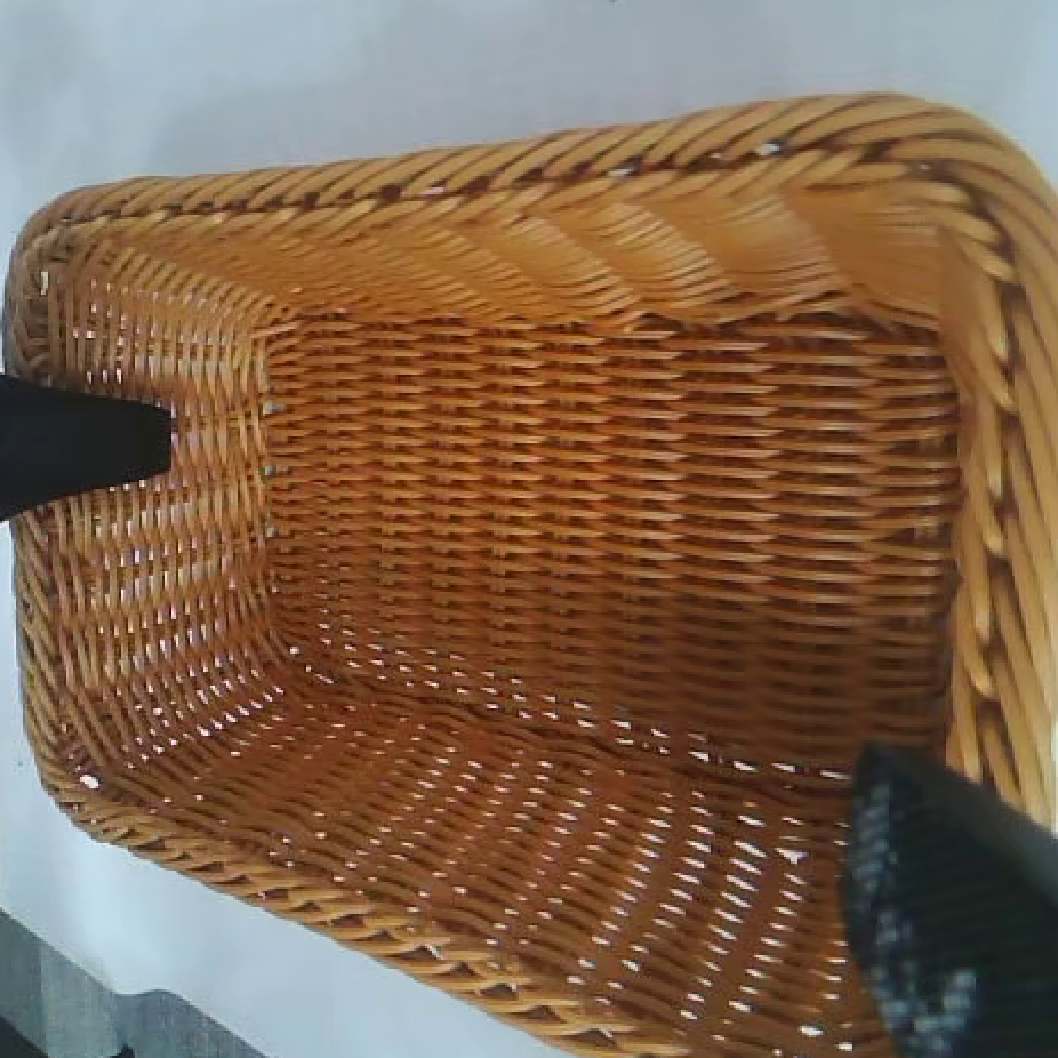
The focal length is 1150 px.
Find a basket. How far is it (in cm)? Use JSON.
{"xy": [620, 481], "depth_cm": 31.4}
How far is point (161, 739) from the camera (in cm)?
37.0
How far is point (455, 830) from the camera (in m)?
0.313
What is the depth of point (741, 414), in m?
0.290
